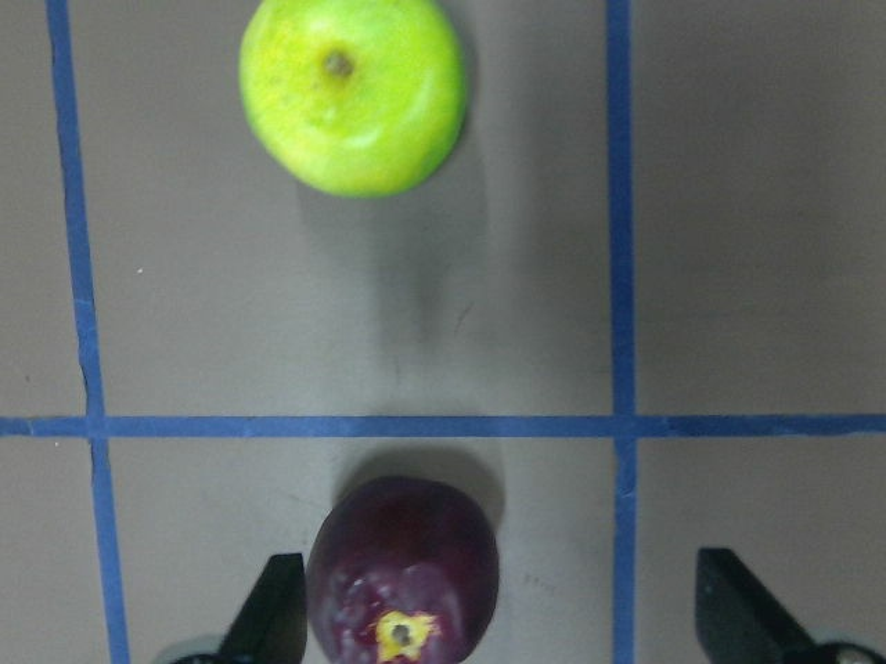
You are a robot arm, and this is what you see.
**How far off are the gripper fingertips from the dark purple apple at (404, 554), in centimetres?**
About 7.6 cm

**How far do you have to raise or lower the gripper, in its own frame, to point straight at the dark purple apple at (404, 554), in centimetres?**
Down by 2.8 cm

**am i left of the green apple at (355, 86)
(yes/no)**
No

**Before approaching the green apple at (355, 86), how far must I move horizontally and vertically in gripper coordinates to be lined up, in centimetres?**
Left by 4.3 cm, up by 13.3 cm

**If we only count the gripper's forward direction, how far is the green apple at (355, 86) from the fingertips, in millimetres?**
About 68 mm

